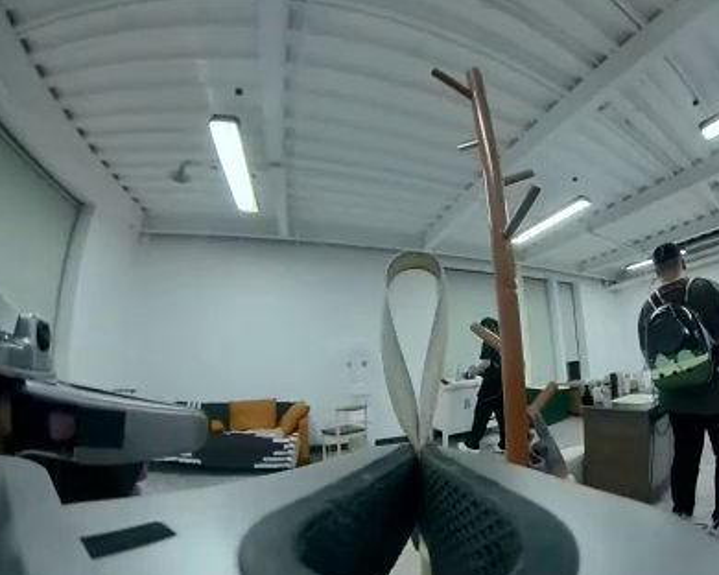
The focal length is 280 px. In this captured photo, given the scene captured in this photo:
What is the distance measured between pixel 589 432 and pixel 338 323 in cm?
347.5

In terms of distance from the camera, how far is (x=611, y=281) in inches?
177.96

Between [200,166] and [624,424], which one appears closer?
[624,424]

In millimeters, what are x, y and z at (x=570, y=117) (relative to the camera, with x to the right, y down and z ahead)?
(1641, -1455, 1690)

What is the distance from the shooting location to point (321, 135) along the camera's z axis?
8.601 ft

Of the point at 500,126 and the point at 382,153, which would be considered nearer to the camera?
the point at 500,126

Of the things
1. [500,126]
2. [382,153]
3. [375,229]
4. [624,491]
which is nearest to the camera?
[624,491]

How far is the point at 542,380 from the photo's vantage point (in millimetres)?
4665

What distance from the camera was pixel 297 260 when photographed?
4414 mm

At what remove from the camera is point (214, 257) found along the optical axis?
4.21 metres

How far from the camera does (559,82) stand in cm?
162.9

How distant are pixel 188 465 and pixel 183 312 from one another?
6.889 feet

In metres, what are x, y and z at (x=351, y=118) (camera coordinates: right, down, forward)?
(-0.121, -1.543, 2.402)

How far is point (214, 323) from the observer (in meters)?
3.98

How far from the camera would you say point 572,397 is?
4156mm

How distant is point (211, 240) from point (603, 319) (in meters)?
7.59

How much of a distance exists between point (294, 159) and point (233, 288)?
2161 millimetres

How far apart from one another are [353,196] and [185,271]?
276.3cm

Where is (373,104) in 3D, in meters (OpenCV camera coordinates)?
(0.066, -1.589, 2.218)

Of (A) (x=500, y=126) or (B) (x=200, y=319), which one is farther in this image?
(B) (x=200, y=319)

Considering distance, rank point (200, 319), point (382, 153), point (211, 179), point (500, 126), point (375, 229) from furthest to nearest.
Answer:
1. point (375, 229)
2. point (200, 319)
3. point (211, 179)
4. point (382, 153)
5. point (500, 126)

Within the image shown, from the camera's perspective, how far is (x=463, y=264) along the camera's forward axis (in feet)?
16.75

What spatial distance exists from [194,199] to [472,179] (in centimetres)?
365.2
